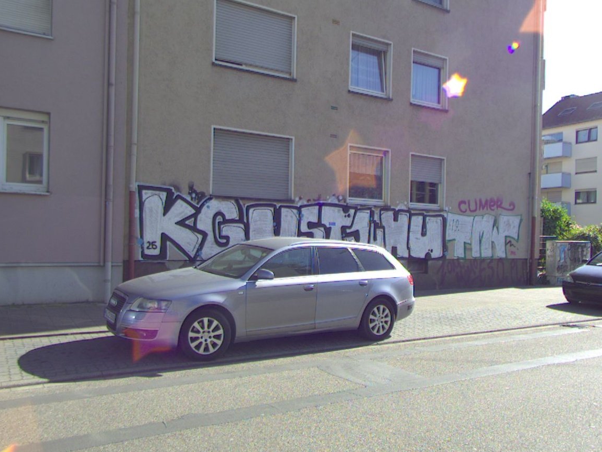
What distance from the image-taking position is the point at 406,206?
560 inches

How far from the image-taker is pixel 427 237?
48.5 ft

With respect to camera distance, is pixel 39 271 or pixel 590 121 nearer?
pixel 39 271

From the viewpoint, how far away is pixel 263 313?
6.83 metres

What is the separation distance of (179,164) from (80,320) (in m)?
4.00

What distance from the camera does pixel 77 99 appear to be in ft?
31.5

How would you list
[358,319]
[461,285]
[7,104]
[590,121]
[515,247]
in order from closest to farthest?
[358,319], [7,104], [461,285], [515,247], [590,121]

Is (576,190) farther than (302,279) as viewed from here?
Yes

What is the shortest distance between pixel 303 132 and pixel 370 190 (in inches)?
107

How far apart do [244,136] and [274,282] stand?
5.59 meters

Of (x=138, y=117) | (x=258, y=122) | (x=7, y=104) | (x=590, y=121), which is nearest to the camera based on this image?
(x=7, y=104)

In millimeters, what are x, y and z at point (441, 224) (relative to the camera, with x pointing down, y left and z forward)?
(-38, -4008, 14973)

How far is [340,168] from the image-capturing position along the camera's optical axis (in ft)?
42.6

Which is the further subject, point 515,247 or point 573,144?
point 573,144

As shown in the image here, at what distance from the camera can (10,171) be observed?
9.21 meters

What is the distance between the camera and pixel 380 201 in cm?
1385

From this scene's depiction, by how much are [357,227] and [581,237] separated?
9.61m

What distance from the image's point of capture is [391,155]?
13968 mm

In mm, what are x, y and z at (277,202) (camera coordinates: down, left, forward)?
(-535, 557, 11999)

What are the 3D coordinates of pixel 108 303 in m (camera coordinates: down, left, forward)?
(0.97, 2.51, 6.58)

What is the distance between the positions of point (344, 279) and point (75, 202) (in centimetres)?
539

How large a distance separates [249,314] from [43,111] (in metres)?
5.91

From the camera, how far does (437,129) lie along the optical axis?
14.9 m
